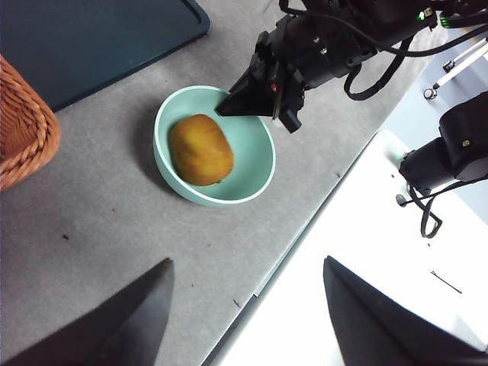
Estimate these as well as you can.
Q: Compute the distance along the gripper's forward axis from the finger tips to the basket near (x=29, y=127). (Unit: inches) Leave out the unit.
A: 5.6
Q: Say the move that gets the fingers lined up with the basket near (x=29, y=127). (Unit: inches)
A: left: 6.3 and up: 0.8
